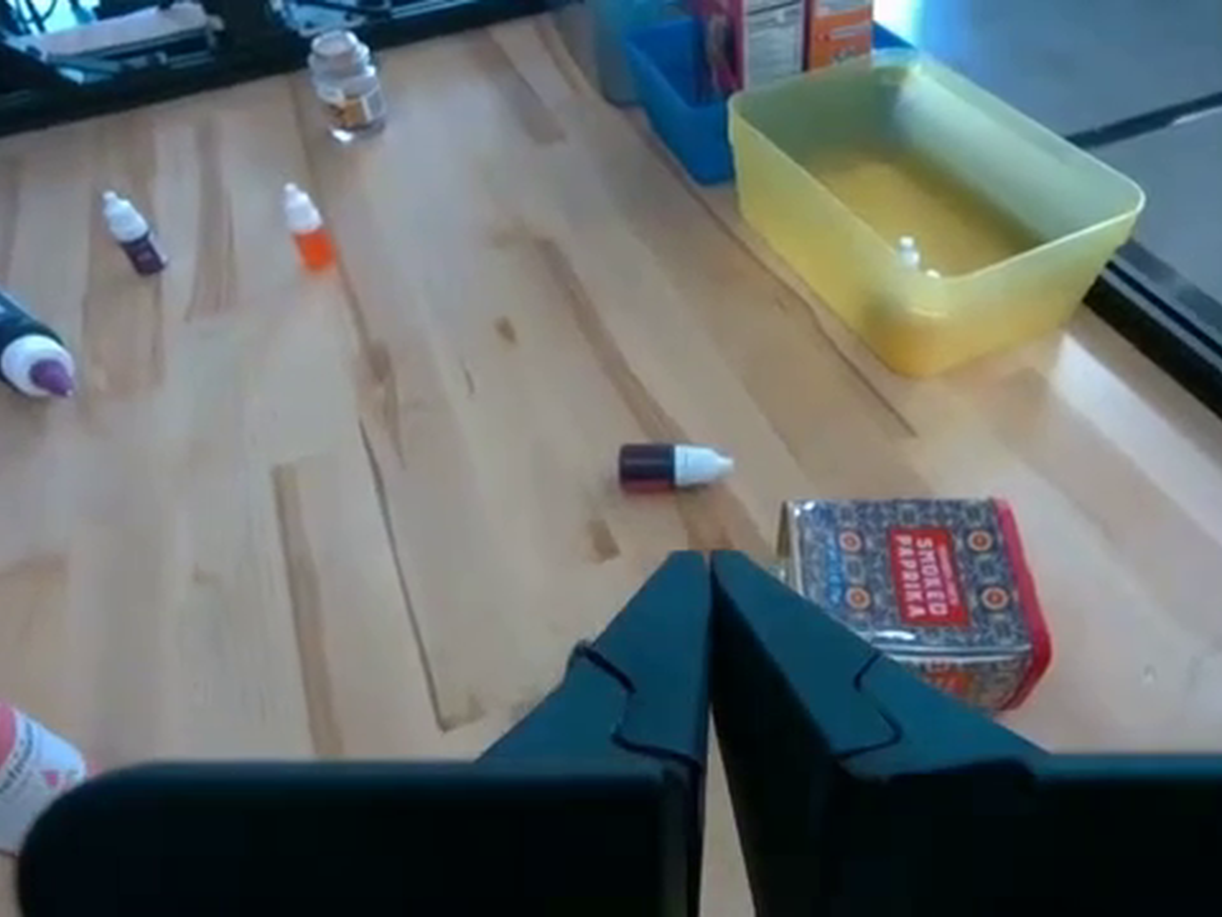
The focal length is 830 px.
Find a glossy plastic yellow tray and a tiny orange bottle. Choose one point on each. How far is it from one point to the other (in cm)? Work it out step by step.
Glossy plastic yellow tray: pixel (897, 166), depth: about 50.0 cm
Tiny orange bottle: pixel (316, 250), depth: about 47.3 cm
Gap in the image plane: about 34.6 cm
Depth gap = 50.0 - 47.3 = 2.7 cm
Total distance = sqrt(gap in the image plane^2 + depth gap^2) = sqrt(34.6^2 + 2.7^2) = 34.7 cm
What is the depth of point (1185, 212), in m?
1.743
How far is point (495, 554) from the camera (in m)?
0.346
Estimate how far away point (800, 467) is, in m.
0.366
